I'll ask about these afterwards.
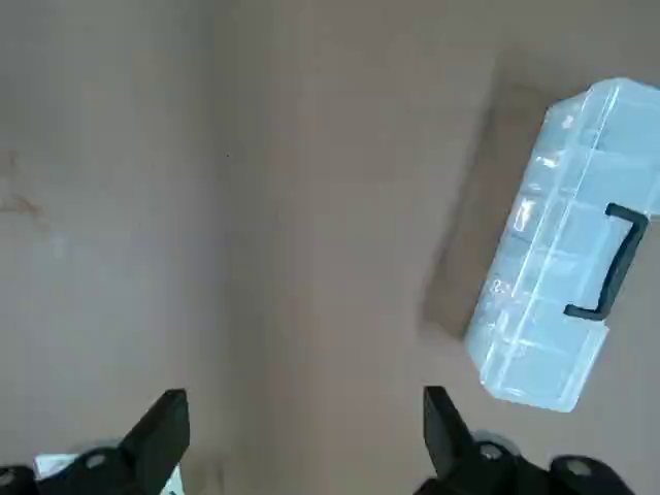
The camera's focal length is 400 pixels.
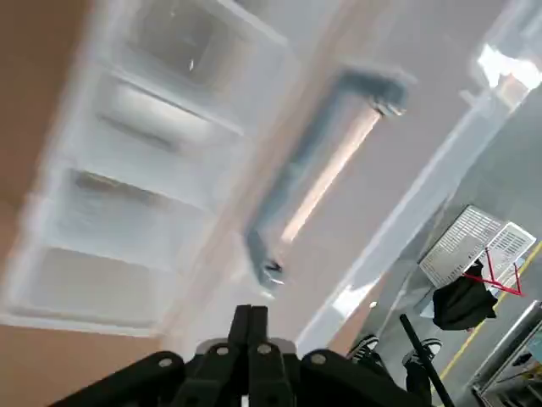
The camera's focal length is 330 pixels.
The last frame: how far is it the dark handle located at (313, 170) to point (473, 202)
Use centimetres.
About 154.2cm, straight-line.
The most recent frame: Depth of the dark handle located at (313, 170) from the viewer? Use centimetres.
It's about 23.4cm away.
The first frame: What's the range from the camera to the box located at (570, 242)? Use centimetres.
I'd say 46.0cm.
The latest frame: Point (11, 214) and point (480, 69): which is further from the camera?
The more distant is point (11, 214).
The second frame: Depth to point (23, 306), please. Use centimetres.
It's roughly 21.7cm from the lens.
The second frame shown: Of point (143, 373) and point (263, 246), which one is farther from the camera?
Point (263, 246).
